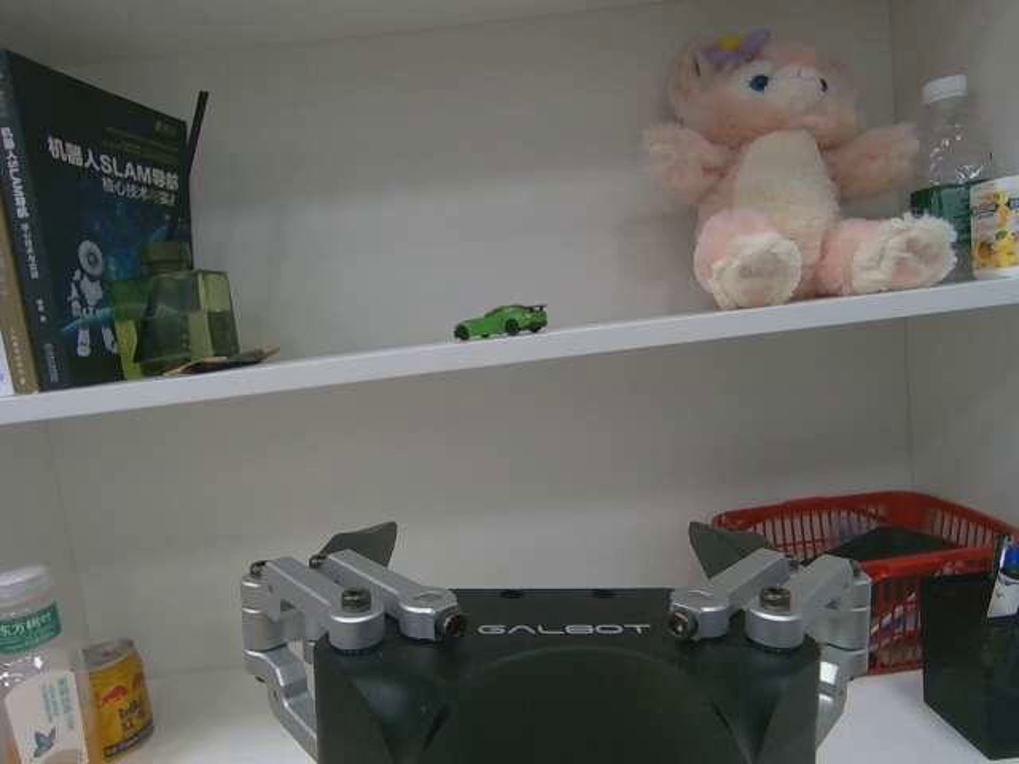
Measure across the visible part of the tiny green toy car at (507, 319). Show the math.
True span: about 7.6 cm
Edge pixels: (458, 325), (547, 316)
Span in the image = sqrt((547 - 458)^2 + (325 - 316)^2) = 89 px
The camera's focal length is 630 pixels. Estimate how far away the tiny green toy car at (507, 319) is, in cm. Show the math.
Distance = focal length * true span / span in the image = 630 * 7.6 / 89 = 53.8 cm
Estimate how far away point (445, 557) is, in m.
0.712
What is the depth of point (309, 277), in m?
0.673
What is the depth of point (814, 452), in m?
0.711
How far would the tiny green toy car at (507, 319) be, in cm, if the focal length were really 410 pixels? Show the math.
Distance = focal length * true span / span in the image = 410 * 7.6 / 89 = 35.0 cm
